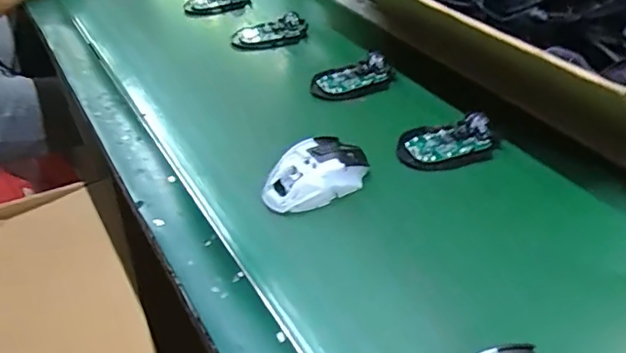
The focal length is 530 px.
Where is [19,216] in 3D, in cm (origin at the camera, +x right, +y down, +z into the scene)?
(-42.2, 5.8, 76.0)

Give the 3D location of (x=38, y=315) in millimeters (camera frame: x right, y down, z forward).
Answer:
(-335, 169, 645)

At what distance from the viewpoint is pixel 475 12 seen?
2.054 ft

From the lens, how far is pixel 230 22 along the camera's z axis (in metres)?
0.891

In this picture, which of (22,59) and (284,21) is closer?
(284,21)

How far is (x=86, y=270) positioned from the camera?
0.697 meters

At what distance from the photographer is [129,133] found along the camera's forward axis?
2.005 feet

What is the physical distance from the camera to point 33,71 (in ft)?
3.506

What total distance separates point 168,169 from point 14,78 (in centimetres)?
71.9

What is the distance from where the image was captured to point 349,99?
666mm

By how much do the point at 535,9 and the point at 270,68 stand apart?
0.517 meters

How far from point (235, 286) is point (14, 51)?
2.864ft

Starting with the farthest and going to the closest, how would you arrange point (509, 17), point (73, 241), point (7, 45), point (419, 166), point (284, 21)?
1. point (7, 45)
2. point (284, 21)
3. point (73, 241)
4. point (509, 17)
5. point (419, 166)

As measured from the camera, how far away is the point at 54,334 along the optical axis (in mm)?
627

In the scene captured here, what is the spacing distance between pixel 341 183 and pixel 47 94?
2.700 ft

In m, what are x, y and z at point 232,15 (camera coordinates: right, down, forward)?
(-0.132, -0.265, 0.871)

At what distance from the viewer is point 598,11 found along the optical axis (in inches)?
23.87

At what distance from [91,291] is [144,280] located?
94mm

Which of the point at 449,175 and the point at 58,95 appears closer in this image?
the point at 449,175

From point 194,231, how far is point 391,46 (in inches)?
25.97

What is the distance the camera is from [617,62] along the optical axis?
1.890ft

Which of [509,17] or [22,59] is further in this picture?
[22,59]

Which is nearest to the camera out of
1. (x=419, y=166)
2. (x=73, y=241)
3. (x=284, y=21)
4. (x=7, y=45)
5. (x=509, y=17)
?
(x=419, y=166)
